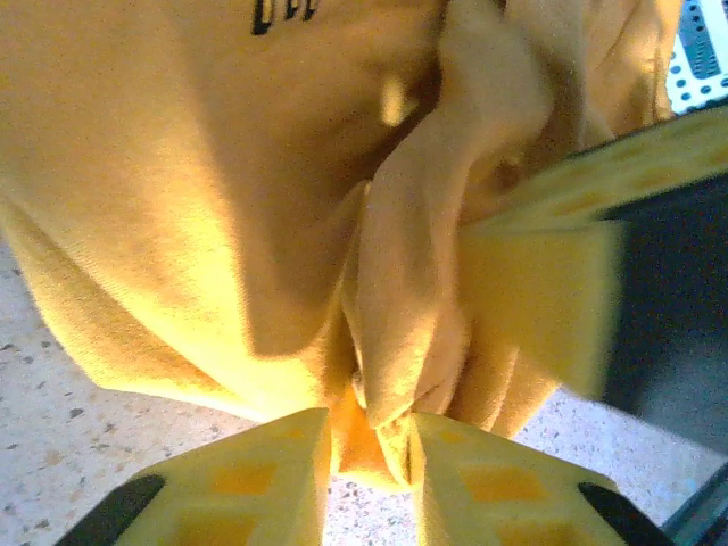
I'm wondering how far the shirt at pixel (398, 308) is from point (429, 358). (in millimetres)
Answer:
Approximately 14 mm
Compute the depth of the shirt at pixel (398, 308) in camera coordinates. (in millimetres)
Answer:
Approximately 95 mm
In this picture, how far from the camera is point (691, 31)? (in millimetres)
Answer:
Approximately 385 mm
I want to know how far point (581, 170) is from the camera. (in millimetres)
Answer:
Approximately 97 mm
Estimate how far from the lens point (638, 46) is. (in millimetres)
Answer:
Approximately 185 mm
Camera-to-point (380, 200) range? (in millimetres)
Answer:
Approximately 96 mm
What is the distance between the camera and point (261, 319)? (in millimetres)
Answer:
Approximately 95 mm
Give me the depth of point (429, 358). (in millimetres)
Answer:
Approximately 99 mm
